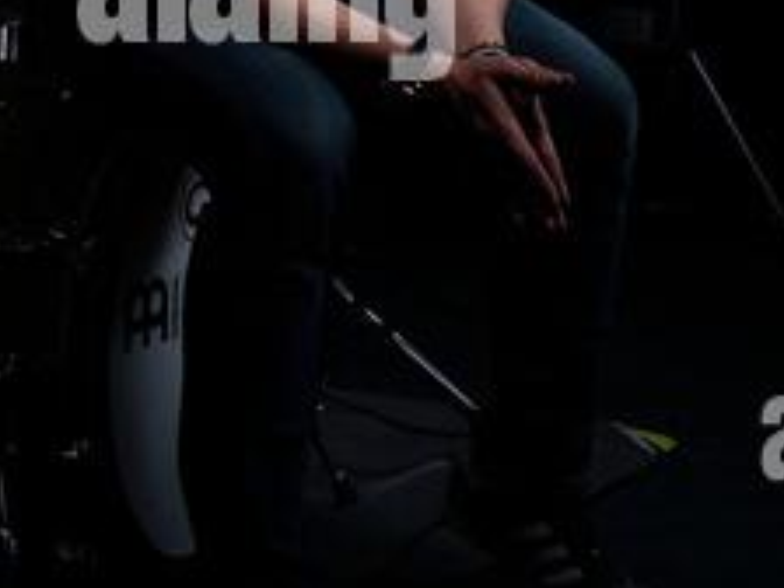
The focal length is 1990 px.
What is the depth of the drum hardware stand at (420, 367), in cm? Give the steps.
Edge pixels: (341, 280), (341, 502)
True size ≈ 28.8 cm
Size in the image = 502 - 280 = 222 px
Distance = focal length · true size / size in the image = 1990 · 28.8 / 222 = 258.2 cm
